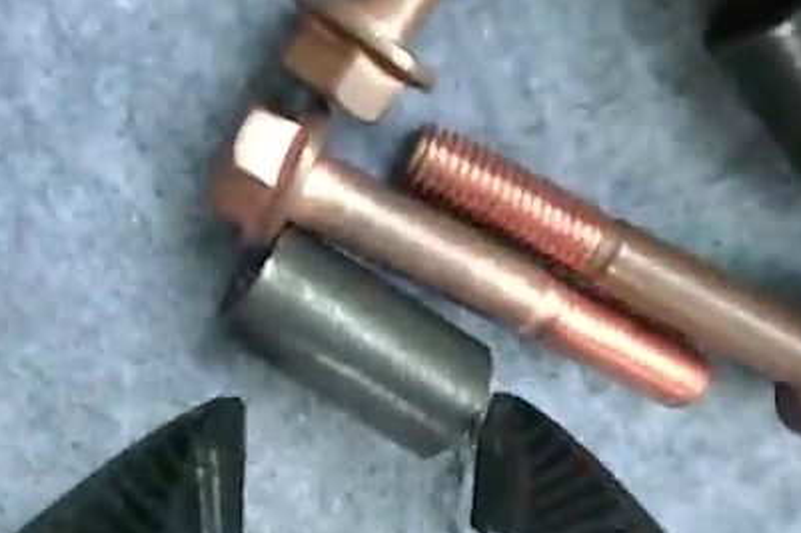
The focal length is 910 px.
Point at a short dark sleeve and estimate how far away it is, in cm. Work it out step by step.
Position in the image: (362, 344)
Edge pixels: (326, 398), (396, 288)
Size in the image = sqrt((396 - 326)^2 + (398 - 288)^2) = 130 px
Real size ≈ 1.8 cm
Depth = focal length * real size / size in the image = 910 * 1.8 / 130 = 12.6 cm
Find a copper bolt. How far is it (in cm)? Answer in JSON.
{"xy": [474, 284], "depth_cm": 12.9}
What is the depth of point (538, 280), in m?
0.130
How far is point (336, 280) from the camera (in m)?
0.124
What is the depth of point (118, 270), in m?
0.137
